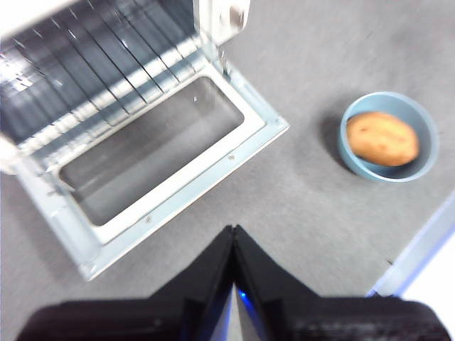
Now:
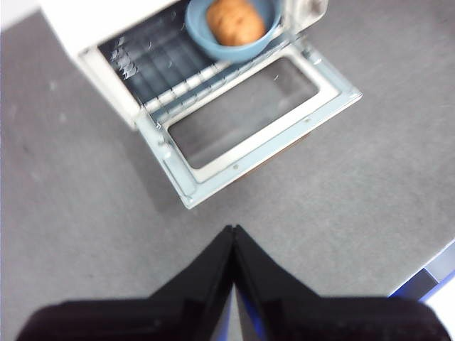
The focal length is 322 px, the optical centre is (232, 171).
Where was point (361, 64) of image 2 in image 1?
[288, 83]
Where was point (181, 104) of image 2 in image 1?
[75, 138]
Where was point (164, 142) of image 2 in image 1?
[54, 191]
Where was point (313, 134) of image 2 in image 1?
[239, 167]
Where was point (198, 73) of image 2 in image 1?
[92, 99]
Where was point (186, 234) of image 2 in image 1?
hidden
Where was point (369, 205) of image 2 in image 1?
[301, 247]
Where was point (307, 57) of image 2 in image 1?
[229, 78]
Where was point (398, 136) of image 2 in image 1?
[328, 166]
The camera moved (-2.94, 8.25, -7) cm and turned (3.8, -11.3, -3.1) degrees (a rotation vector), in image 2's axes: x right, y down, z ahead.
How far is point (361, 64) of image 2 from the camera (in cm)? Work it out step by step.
Match in image 1: (288, 83)
Lens distortion: small
Corrected for the turn = (288, 83) rotated by (-3.8, 11.3, 3.1) degrees = (360, 106)
Disparity in y = 106 - 64 = 42 px
Pixels from centre = 106 - 171 = -65 px
Depth = (focal length * move down - pixels from centre * move ahead) / disparity = (322 * 8.25 - (-65) * (-7)) / 42 = (2656.5 - 455) / 42 = 2201.5 / 42 = 52.4 cm
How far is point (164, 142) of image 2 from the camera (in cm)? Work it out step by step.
Match in image 1: (54, 191)
Lens distortion: small
Corrected for the turn = (54, 191) rotated by (-3.8, 11.3, 3.1) degrees = (128, 203)
Disparity in y = 203 - 142 = 61 px
Pixels from centre = 203 - 171 = 32 px
Depth = (focal length * move down - pixels from centre * move ahead) / disparity = (322 * 8.25 - 32 * (-7)) / 61 = (2656.5 - (-224)) / 61 = 2880.5 / 61 = 47.2 cm
